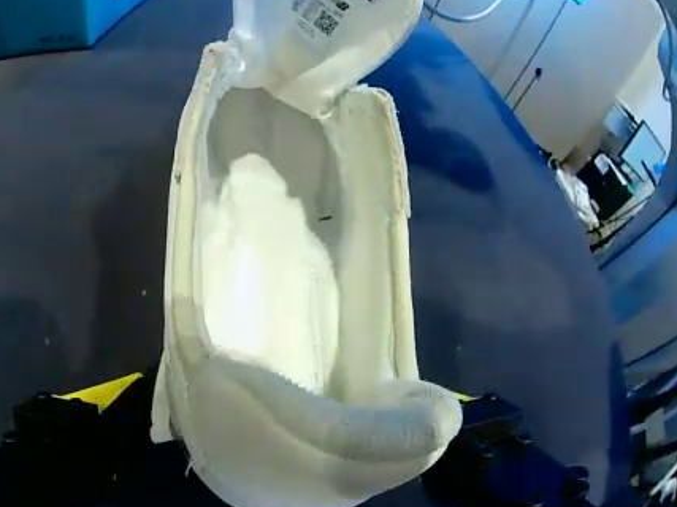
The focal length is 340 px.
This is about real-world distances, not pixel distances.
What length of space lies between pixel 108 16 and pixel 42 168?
265mm

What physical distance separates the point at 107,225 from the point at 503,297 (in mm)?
283

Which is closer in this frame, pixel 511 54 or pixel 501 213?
pixel 501 213

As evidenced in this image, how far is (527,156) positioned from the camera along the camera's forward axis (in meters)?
0.42

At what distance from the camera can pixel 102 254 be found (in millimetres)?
151

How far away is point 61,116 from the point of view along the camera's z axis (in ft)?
0.61

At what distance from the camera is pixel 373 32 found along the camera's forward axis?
107mm

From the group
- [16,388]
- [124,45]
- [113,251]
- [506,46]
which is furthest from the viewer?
[506,46]

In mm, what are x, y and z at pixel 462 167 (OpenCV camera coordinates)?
(129, -86, 319)

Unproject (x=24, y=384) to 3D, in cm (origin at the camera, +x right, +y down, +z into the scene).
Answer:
(-14.8, 6.6, 9.9)

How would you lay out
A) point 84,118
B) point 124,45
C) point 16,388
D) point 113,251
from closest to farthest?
point 16,388
point 113,251
point 84,118
point 124,45

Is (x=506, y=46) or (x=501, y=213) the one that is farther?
(x=506, y=46)

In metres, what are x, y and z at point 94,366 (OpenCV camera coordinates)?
(-0.113, 0.056, 0.122)

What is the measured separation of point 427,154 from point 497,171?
0.344 ft

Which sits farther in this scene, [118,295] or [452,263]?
[452,263]

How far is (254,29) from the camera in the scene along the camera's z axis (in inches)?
5.05

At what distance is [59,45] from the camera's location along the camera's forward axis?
0.23 metres

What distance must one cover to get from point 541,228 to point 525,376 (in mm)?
182

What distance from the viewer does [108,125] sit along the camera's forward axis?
0.20 m

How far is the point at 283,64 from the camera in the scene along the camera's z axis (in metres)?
0.14

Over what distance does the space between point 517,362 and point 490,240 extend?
0.11 meters

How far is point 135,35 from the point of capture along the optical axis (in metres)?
0.28

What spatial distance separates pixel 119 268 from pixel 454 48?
76.6 centimetres
